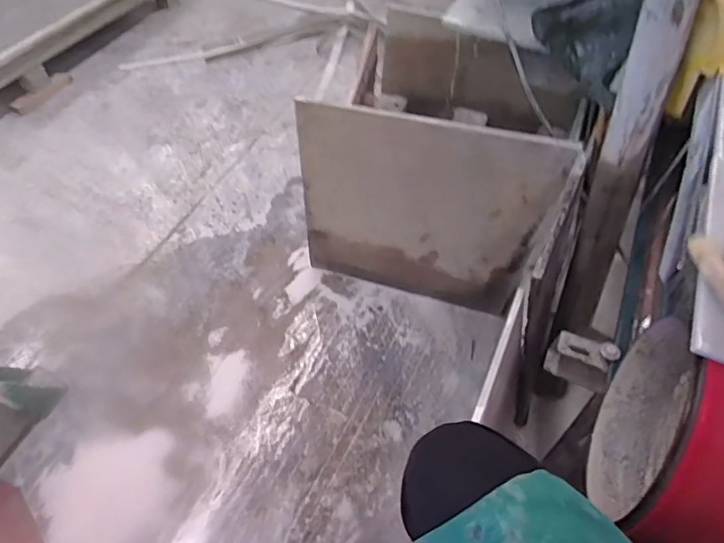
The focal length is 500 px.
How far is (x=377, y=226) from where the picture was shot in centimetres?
126.7

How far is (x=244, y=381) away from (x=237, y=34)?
61.67 inches

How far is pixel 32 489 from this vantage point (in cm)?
109.8

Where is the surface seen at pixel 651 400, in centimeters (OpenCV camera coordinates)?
(41.5, 18.5, 75.9)

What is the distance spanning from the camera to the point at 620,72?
87.5 centimetres

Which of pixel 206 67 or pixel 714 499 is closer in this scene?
pixel 714 499

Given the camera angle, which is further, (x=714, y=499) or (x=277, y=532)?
(x=277, y=532)

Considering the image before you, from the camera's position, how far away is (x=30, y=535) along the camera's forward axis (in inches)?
37.25

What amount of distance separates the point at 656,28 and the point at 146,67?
5.952 feet

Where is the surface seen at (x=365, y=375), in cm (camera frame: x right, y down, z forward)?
(0.5, 26.5, 130.7)

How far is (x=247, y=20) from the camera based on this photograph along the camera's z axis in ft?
7.062

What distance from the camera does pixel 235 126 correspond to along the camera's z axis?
5.910 feet

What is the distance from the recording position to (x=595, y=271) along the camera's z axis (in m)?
1.095

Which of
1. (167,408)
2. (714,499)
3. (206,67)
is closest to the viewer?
(714,499)

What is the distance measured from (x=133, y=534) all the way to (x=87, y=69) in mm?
1731

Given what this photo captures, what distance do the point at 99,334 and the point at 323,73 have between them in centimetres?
130.1

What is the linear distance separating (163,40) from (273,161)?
2.931ft

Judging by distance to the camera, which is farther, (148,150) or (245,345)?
(148,150)

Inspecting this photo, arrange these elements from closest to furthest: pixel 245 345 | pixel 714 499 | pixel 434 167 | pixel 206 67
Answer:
pixel 714 499
pixel 434 167
pixel 245 345
pixel 206 67

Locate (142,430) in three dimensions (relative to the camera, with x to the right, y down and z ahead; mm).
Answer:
(-528, 377, 1179)

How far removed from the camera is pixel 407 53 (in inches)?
65.37

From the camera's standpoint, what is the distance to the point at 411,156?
105.5 centimetres

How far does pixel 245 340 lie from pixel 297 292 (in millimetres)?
202
